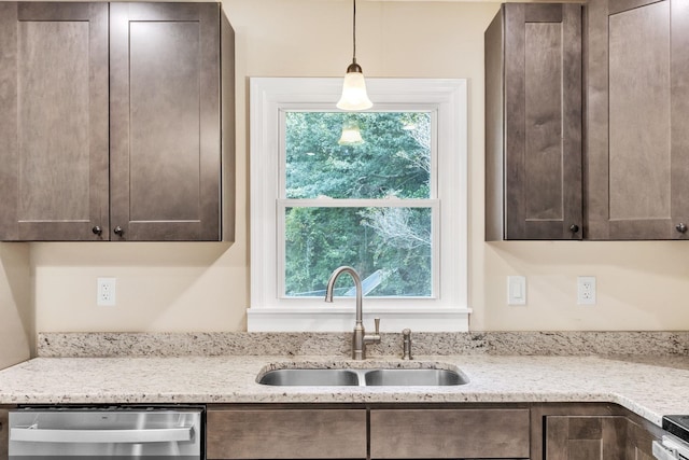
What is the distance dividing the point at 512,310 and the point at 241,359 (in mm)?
1193

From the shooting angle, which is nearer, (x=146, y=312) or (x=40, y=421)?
(x=40, y=421)

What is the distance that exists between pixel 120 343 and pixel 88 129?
2.96ft

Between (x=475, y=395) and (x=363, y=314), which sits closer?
(x=475, y=395)

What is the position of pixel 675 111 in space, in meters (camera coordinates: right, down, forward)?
(1.17, -0.42, 1.79)

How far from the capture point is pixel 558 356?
2.17 metres

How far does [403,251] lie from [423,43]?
0.93 meters

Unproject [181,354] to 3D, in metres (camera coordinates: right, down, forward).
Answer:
(-0.70, 0.54, 2.17)

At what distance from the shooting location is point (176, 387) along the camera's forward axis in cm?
166

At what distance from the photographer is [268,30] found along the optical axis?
2232mm

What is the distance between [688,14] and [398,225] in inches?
52.0

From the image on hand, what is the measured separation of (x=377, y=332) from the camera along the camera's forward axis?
6.95 feet

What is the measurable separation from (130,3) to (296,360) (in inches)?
60.9

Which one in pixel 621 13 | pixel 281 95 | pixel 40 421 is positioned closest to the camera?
pixel 40 421

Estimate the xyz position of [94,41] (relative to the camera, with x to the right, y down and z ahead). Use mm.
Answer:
(-954, -718, 1921)

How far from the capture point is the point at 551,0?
2.15m

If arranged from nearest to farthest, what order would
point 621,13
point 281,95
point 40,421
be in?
point 40,421 < point 621,13 < point 281,95

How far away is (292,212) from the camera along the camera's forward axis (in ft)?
7.50

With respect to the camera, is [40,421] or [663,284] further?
[663,284]

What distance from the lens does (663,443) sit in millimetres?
1333

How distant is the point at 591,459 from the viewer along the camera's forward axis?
159cm

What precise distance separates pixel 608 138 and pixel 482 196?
547 millimetres

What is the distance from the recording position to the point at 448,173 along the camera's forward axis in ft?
7.39
